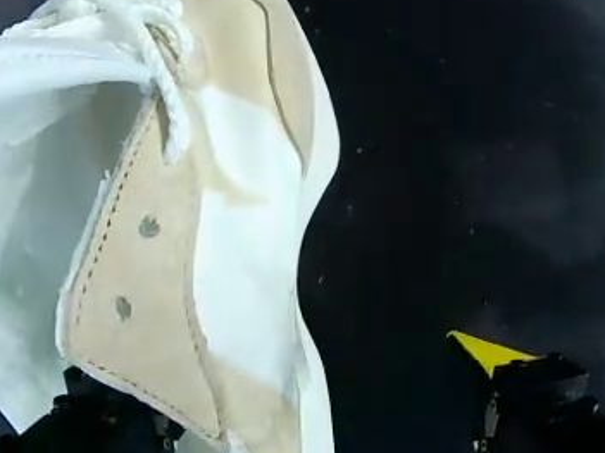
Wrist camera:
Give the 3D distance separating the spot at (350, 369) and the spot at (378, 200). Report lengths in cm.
Roughly 7.6 centimetres.
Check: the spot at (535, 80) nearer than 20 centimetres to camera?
Yep.
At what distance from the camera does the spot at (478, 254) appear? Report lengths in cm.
Roughly 14.6 centimetres.
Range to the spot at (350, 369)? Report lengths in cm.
Roughly 15.2 centimetres.
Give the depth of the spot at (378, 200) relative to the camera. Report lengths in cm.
Roughly 15.4 centimetres.
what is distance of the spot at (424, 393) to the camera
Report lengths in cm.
Roughly 14.7 centimetres.
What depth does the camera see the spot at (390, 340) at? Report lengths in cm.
Roughly 15.0 centimetres.
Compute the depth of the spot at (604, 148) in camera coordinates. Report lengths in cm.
Roughly 13.7 centimetres.
